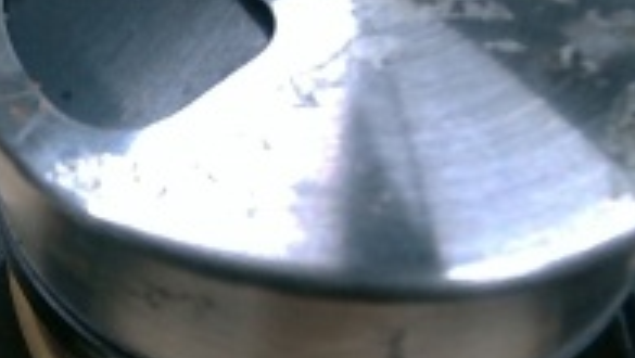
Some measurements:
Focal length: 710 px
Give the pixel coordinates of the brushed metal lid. [350, 96]
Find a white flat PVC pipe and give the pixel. The camera can't see the white flat PVC pipe from here.
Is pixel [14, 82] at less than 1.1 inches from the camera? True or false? False
